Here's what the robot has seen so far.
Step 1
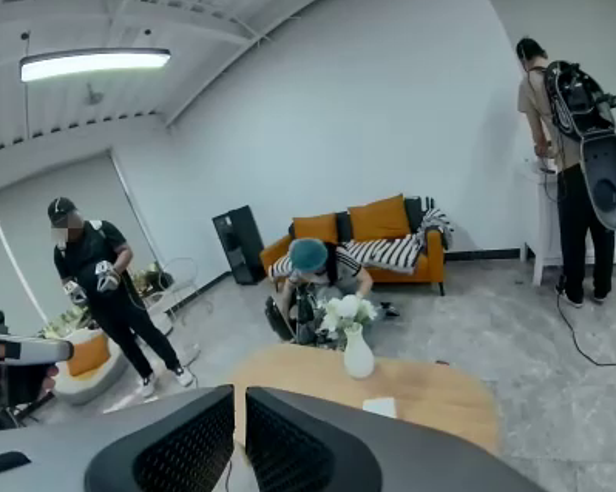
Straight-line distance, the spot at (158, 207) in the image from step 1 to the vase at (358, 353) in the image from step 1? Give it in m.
3.24

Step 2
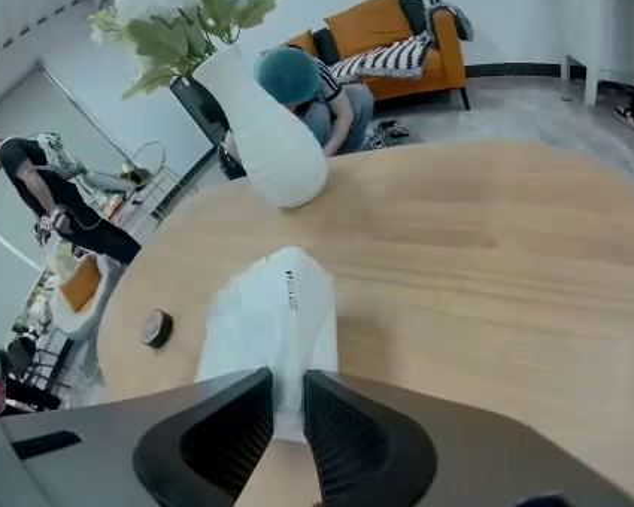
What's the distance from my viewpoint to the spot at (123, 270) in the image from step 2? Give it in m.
1.86

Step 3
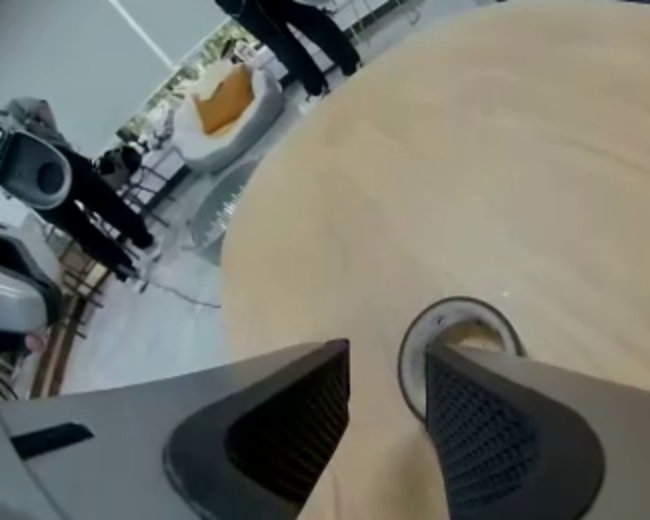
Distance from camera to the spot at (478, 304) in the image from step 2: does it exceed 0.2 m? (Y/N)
N

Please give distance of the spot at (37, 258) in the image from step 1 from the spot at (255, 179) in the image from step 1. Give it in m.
2.88

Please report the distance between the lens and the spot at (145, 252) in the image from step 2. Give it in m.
0.51

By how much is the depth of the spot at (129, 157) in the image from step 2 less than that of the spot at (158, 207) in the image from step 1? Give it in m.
0.76

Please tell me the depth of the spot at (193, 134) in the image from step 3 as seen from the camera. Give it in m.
2.17

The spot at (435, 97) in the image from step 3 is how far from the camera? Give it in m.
0.24

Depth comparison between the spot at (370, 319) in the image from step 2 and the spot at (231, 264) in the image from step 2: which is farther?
spot at (231, 264) in the image from step 2

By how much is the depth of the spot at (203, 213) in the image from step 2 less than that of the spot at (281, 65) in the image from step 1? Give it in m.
1.73

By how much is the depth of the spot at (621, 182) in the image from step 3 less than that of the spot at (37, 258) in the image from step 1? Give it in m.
1.45

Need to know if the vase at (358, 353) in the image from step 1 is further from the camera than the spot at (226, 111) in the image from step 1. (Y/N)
N

